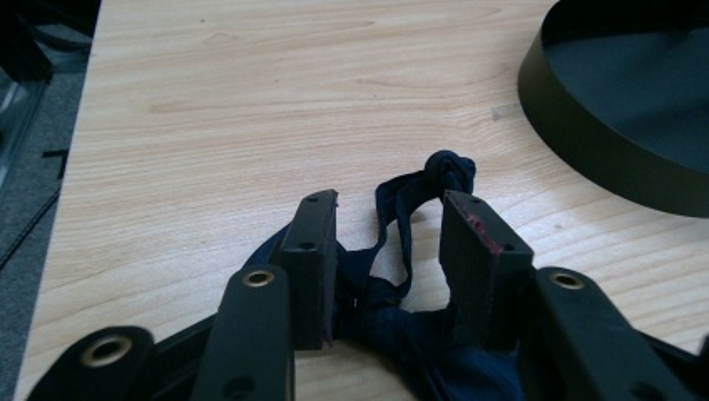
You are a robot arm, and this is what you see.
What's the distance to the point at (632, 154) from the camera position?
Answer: 6.4 inches
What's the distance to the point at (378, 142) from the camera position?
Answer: 7.6 inches
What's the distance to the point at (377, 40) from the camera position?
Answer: 9.4 inches
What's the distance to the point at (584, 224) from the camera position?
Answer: 6.8 inches
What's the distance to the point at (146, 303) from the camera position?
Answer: 5.6 inches
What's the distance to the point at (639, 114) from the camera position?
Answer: 8.3 inches
